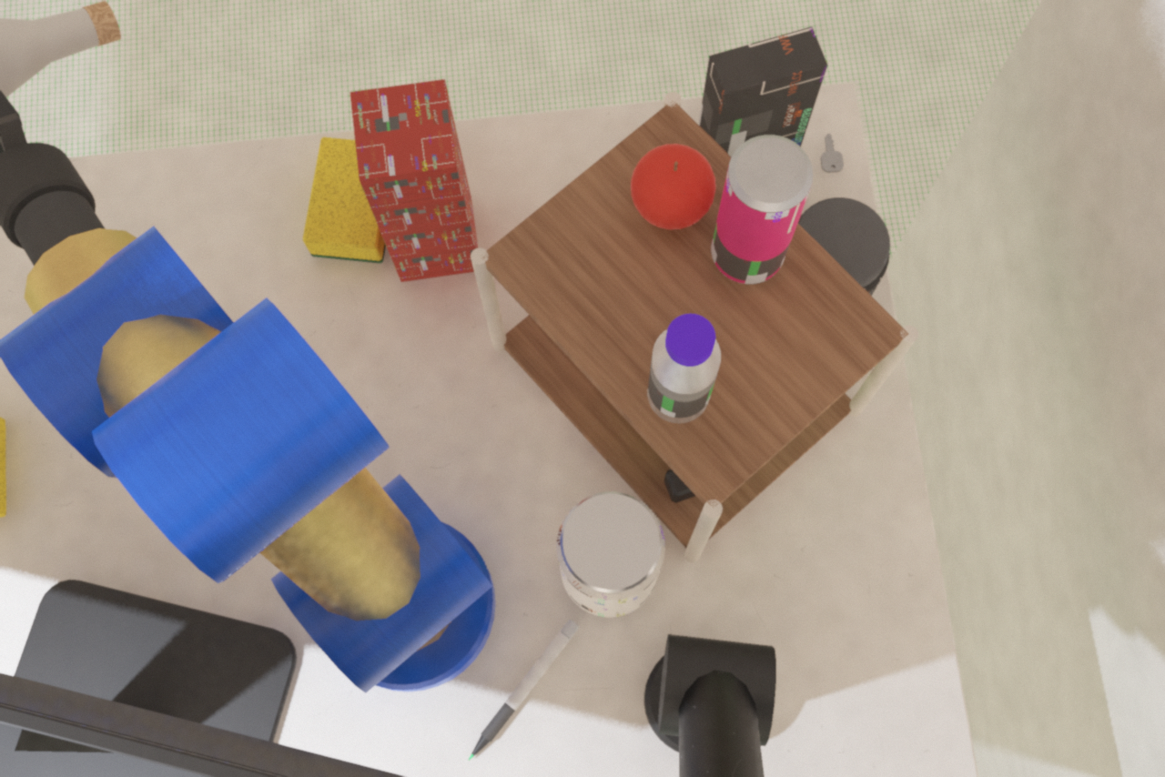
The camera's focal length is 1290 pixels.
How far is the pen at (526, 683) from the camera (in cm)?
101.6
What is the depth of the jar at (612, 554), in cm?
93.7
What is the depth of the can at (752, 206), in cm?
82.2
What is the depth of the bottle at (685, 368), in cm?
80.1
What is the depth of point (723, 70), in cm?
98.9
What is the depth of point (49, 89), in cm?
188.0
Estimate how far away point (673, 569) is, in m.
1.08
